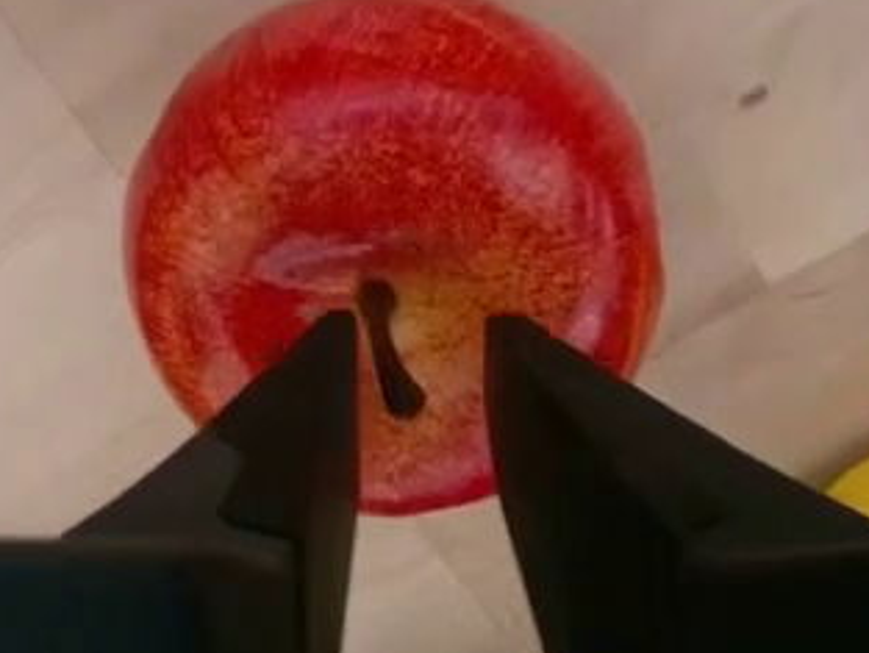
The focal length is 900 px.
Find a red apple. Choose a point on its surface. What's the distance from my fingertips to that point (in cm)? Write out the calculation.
Where the fingertips would meet: pixel (418, 360), depth ≈ 11.0 cm
Red apple: pixel (392, 168), depth ≈ 10.5 cm
Ahead = object depth - fingertip depth = 10.5 - 11.0 = -0.5 cm
Right of the fingertips ≈ -0.3 cm
Down from the fingertips ≈ -2.3 cm
Straight-line distance = √(ahead² + right² + down²) = √((-0.5)² + (-0.3)² + (-2.3)²) = 2.4 cm
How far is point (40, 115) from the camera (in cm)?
17.2
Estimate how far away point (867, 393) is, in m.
0.183
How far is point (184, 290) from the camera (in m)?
0.111
